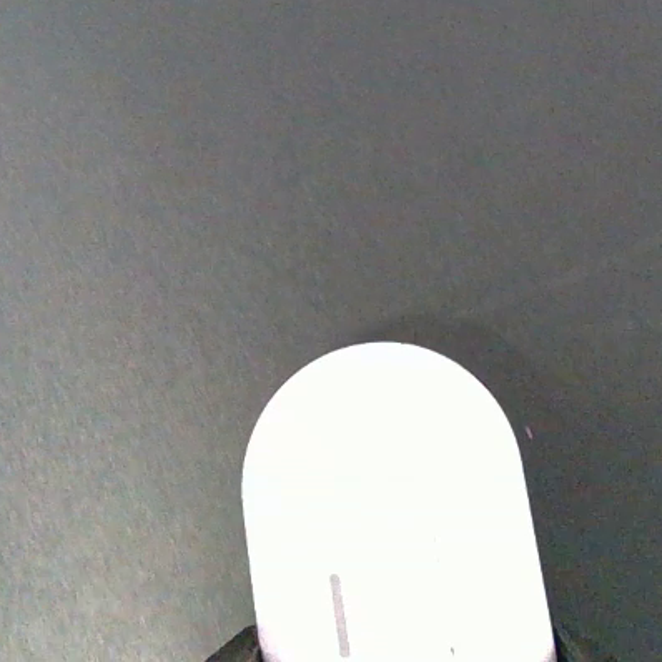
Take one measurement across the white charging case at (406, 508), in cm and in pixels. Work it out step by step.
Real size ≈ 3.7 cm
Edge pixels: (247, 527), (526, 494)
Size in pixels = √((526 − 247)² + (527 − 494)²) = 281 px
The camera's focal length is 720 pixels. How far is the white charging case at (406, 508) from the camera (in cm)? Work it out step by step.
Depth = focal length × real size / size in pixels = 720 × 3.7 / 281 = 9.5 cm
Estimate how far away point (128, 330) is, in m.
0.119
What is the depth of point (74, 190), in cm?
12.4
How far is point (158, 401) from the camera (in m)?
0.117
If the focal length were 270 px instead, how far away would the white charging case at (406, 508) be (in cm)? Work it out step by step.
Depth = focal length × real size / size in pixels = 270 × 3.7 / 281 = 3.6 cm
